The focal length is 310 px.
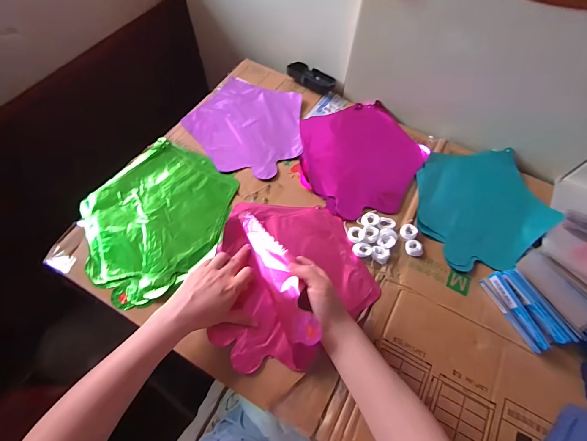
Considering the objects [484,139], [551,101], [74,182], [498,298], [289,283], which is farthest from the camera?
[74,182]

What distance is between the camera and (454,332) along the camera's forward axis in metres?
0.461

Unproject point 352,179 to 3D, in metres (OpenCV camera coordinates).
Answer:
(0.108, -0.076, 0.568)

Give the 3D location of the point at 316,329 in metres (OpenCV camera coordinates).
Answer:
(0.029, 0.140, 0.396)

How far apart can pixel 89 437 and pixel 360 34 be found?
0.740 m

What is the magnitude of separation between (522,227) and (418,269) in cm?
21.9

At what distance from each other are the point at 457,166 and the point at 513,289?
25.1cm

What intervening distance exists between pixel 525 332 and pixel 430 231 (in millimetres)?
192

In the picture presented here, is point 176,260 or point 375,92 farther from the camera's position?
point 375,92

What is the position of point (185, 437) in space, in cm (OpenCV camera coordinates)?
(-22.9, 46.1, 65.4)

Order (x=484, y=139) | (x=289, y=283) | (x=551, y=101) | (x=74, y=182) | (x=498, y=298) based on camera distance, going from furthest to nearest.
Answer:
(x=74, y=182), (x=484, y=139), (x=551, y=101), (x=498, y=298), (x=289, y=283)

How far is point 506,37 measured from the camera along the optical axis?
529mm

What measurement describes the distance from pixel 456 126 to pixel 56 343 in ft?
5.111

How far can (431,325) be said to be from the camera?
461 millimetres

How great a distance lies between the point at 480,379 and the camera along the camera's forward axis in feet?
1.431

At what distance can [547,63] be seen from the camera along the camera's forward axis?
0.528 meters

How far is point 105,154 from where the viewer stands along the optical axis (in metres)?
1.015

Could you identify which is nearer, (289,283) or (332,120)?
(289,283)

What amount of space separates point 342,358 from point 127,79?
97.1cm

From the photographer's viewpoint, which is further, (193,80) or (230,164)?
(193,80)

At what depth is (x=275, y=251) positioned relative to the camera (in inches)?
17.49

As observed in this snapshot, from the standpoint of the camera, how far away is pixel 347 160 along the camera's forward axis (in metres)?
0.586

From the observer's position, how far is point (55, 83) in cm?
80.0
